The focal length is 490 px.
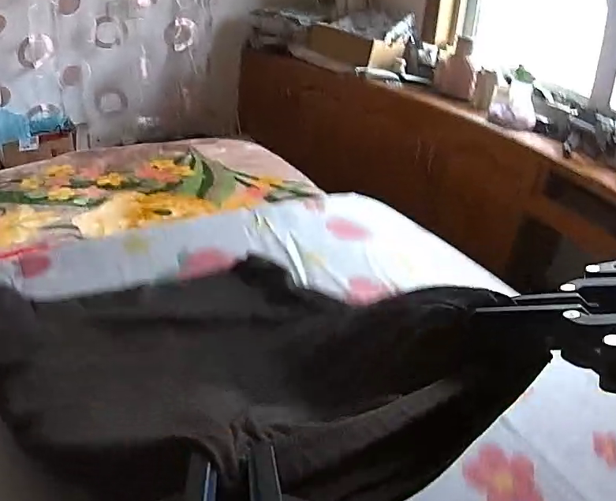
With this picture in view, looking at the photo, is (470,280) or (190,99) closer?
(470,280)

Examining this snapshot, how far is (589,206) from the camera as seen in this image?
118.4 cm

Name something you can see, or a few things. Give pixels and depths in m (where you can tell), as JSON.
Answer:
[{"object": "flowered bed sheet", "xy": [537, 491], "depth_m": 0.241}, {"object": "dark grey pants", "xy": [175, 364]}, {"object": "cluttered wooden sideboard", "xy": [434, 143], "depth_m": 1.525}]

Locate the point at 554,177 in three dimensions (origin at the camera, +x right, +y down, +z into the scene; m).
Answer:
(0.701, -0.229, 1.248)

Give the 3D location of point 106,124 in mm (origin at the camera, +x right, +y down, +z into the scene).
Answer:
(-836, -569, 1909)

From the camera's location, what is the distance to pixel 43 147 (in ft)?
5.237

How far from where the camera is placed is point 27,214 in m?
0.985

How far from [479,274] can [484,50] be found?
150.9 centimetres

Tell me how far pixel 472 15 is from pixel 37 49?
176.2 centimetres

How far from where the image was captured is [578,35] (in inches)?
58.98

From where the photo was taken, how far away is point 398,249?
0.470m

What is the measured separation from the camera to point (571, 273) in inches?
63.20

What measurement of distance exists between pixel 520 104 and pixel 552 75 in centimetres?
38.6

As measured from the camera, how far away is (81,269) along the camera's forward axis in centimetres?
35.7

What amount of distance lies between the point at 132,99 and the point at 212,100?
0.389 metres

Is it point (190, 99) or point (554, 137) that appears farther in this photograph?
point (190, 99)

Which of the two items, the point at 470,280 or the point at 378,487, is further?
the point at 470,280

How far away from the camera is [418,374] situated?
0.196 meters
